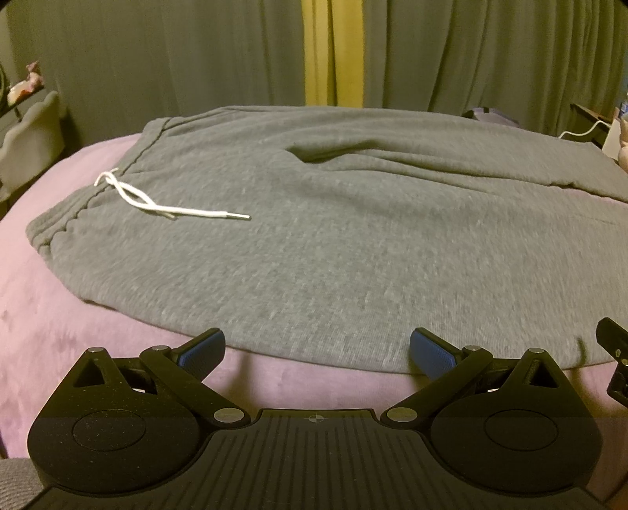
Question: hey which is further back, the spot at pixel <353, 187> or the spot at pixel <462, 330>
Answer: The farther one is the spot at pixel <353, 187>.

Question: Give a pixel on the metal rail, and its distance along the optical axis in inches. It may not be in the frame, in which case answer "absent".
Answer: absent

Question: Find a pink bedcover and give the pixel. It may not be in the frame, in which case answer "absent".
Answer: <59, 314>

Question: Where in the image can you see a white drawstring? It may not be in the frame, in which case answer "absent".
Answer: <157, 204>

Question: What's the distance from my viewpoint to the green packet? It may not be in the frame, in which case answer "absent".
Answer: absent

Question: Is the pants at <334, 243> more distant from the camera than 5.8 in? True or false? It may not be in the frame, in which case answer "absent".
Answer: true

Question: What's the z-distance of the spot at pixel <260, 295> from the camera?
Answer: Around 7.7 in.

